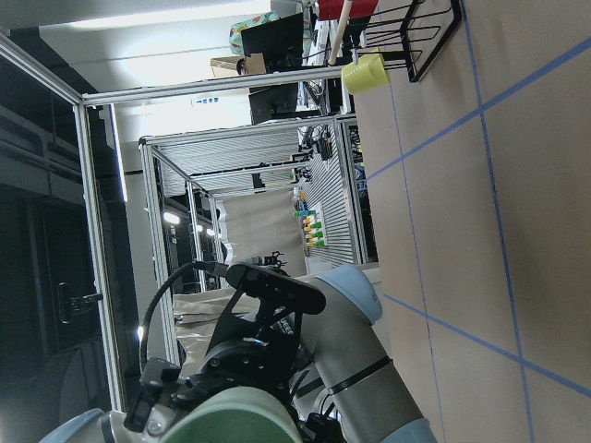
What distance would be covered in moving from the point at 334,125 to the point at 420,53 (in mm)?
1253

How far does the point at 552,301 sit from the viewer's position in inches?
22.32

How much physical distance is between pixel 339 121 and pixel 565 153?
165.2 centimetres

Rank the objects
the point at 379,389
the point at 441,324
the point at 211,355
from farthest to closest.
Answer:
the point at 441,324, the point at 379,389, the point at 211,355

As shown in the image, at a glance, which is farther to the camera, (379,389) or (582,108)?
(582,108)

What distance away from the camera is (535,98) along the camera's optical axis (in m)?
0.54

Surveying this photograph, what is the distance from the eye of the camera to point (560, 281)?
1.786ft

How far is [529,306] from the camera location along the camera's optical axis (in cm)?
62.1

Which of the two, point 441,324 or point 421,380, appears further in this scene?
point 421,380

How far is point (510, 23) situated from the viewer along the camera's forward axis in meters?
0.57

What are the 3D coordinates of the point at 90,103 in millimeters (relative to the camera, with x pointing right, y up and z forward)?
(-680, 386, 1412)

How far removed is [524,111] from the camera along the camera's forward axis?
56.5 cm

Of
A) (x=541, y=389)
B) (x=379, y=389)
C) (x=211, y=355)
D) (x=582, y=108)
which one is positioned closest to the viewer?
(x=211, y=355)

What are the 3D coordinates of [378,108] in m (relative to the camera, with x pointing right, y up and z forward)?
(0.235, 0.319, 1.218)

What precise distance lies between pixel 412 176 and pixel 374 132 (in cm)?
31.4

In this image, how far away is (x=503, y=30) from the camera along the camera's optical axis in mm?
584

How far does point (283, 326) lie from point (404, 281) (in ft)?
2.85

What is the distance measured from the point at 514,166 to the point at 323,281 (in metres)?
0.33

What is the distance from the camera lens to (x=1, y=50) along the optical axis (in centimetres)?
103.1

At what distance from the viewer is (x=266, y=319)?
1.252 ft

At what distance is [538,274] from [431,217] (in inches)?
14.30

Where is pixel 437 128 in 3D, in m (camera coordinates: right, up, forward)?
(0.281, 0.181, 0.846)

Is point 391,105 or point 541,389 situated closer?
point 541,389
